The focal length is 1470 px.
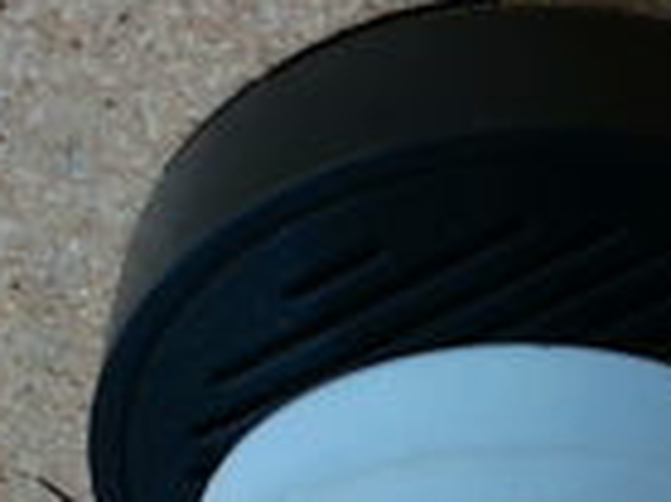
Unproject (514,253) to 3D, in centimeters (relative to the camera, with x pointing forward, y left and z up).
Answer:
(17.6, -2.1, 0.0)

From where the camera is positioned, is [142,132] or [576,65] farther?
[142,132]

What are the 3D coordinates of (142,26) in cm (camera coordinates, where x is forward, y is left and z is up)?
(19.2, 2.5, 2.9)

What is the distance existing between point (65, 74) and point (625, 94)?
0.244 feet

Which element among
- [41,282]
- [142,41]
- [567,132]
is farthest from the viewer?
[41,282]

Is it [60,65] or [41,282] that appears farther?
[41,282]

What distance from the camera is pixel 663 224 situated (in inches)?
6.76

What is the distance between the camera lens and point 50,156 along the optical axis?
0.206 meters

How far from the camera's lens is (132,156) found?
0.205 meters

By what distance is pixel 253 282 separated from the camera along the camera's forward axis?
0.180 meters

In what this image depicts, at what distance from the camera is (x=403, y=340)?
0.185 meters

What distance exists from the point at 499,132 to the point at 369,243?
0.071ft

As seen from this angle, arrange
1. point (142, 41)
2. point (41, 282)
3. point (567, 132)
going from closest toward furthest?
point (567, 132)
point (142, 41)
point (41, 282)

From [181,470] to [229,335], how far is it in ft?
0.084

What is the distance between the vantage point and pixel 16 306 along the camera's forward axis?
22.3cm

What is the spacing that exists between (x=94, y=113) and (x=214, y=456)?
4.9 centimetres

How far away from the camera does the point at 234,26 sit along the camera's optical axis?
7.56 inches

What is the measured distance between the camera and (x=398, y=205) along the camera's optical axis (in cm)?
17.2

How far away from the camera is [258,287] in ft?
0.592

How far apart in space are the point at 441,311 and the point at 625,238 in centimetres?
2.5

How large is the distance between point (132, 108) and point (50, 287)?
0.035m

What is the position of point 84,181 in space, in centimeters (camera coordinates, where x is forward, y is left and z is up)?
(20.8, 3.5, 1.0)

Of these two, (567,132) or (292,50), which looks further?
(292,50)
